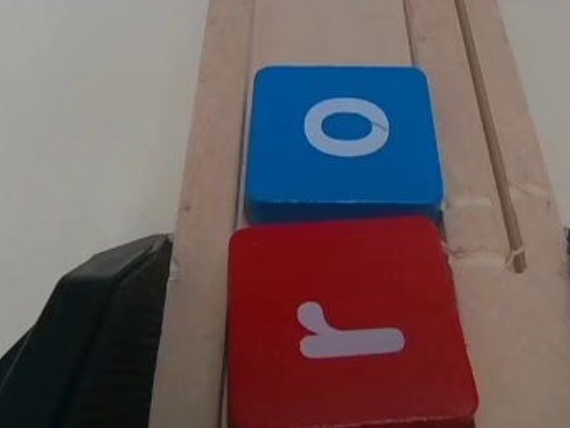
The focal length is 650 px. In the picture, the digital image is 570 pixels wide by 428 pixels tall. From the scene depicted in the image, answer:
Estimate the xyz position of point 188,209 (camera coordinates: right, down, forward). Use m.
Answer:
(-0.016, -0.001, 0.108)

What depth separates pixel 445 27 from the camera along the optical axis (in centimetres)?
13.3

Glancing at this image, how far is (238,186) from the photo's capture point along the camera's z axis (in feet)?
0.36

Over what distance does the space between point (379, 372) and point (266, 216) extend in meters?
0.03

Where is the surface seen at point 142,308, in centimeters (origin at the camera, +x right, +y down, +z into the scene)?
(-1.9, 1.2, 8.7)

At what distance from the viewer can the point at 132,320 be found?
0.272 ft

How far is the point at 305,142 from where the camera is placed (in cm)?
10.6

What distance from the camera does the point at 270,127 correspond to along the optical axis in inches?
4.26

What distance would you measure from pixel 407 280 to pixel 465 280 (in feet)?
0.04

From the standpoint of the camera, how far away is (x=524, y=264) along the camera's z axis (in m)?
0.10

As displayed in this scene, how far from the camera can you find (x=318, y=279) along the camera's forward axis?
0.09 metres

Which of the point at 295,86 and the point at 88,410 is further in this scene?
the point at 295,86

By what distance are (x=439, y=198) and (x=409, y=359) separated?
0.091ft

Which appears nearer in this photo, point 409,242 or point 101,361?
point 101,361

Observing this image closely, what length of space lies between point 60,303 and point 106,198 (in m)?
0.05

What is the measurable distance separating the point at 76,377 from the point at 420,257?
49 millimetres

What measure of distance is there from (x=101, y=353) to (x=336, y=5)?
96 mm

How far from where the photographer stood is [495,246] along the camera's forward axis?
0.331 feet

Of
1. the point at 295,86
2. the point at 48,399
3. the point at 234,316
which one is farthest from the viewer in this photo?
the point at 295,86

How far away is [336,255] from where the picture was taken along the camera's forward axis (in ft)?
0.30

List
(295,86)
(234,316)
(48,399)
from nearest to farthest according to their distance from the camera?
(48,399), (234,316), (295,86)

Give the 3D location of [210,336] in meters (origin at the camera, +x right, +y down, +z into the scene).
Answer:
(-0.010, 0.017, 0.092)

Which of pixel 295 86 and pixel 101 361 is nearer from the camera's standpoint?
pixel 101 361
